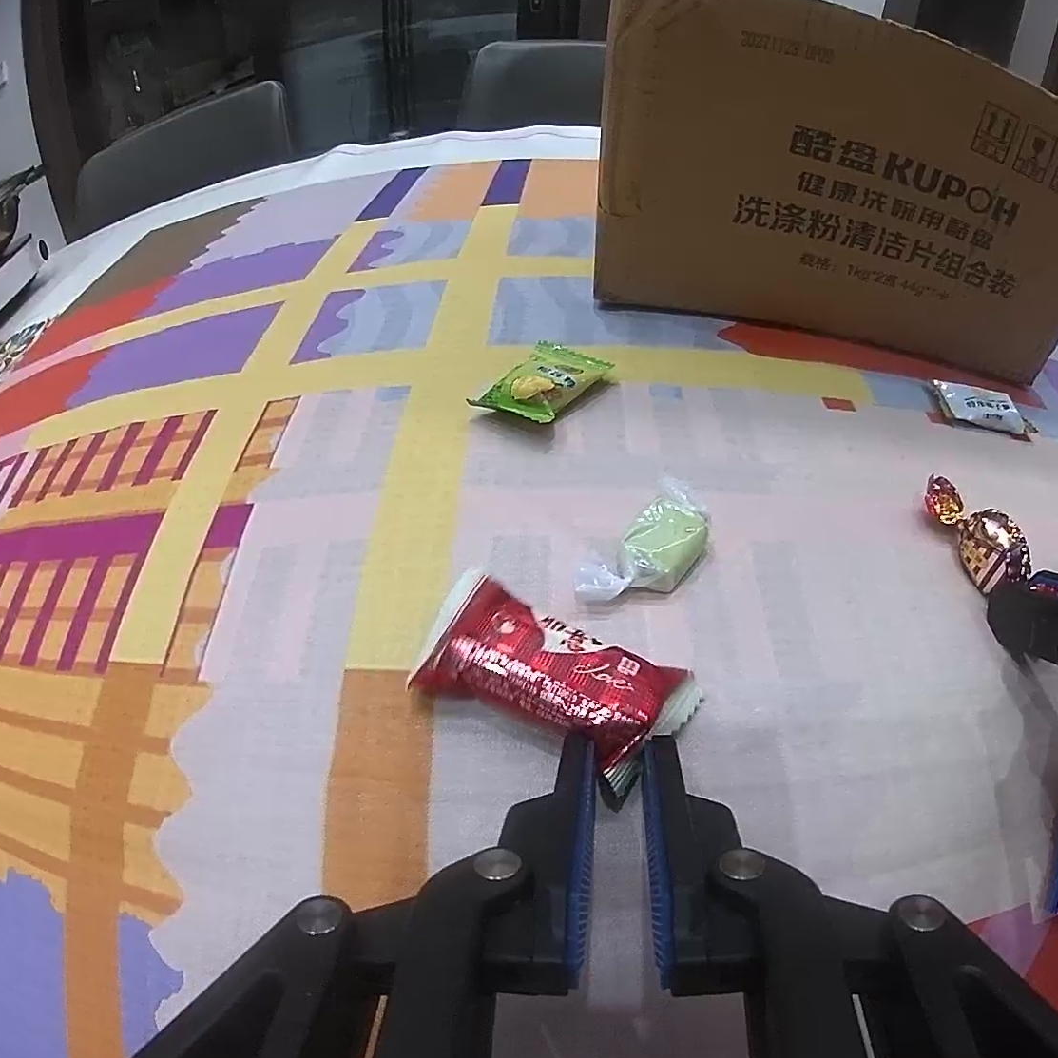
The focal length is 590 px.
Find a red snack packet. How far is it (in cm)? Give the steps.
Pixel: (490, 647)
Opposite edges: (436, 620), (652, 734)
Size in pixels = √((652 - 436)² + (734 - 620)²) = 244 px
Actual size ≈ 5.5 cm
Distance = focal length · actual size / size in pixels = 590 · 5.5 / 244 = 13.3 cm
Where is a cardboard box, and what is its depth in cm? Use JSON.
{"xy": [806, 163], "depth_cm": 16.4}
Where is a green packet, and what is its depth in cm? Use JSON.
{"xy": [553, 377], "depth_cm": 18.4}
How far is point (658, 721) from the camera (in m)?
0.125
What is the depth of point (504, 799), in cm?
12.4
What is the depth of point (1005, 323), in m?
0.210
